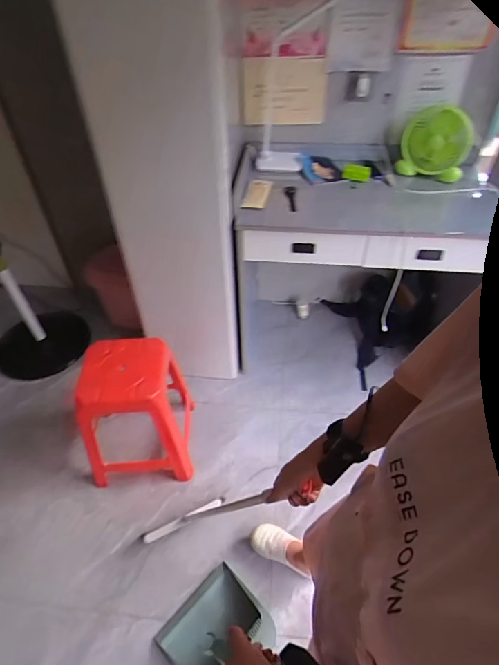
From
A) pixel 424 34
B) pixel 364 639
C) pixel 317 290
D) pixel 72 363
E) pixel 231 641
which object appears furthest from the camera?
pixel 317 290

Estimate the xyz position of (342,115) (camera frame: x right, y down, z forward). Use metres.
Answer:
(0.318, -0.741, 1.395)

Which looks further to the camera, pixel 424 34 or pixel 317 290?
pixel 317 290

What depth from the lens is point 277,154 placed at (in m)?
1.470

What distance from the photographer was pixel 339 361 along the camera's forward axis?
178.3cm

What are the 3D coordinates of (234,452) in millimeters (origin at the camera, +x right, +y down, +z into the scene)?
(-56, 450, 1530)

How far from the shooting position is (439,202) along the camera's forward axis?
129.9 cm

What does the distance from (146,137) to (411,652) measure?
1522 millimetres

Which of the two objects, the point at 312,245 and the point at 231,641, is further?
the point at 312,245

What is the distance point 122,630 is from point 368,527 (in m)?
1.120

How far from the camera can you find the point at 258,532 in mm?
1239

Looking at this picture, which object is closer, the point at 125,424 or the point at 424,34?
the point at 424,34

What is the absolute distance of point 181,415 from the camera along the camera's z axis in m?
1.558

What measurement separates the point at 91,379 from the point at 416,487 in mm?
1082

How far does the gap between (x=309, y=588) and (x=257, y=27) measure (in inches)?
65.98

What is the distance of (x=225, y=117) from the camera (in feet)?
4.673

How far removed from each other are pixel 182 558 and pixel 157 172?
1329 mm

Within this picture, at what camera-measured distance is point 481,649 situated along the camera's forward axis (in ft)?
0.683

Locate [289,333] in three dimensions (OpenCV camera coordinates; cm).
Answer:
(18.5, 0.5, 190.0)

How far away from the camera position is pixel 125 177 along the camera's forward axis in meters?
1.543

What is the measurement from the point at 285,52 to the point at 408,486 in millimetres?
1369

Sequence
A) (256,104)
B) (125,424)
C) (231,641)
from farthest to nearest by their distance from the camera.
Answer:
(125,424), (256,104), (231,641)

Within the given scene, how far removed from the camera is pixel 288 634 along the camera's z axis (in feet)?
3.644
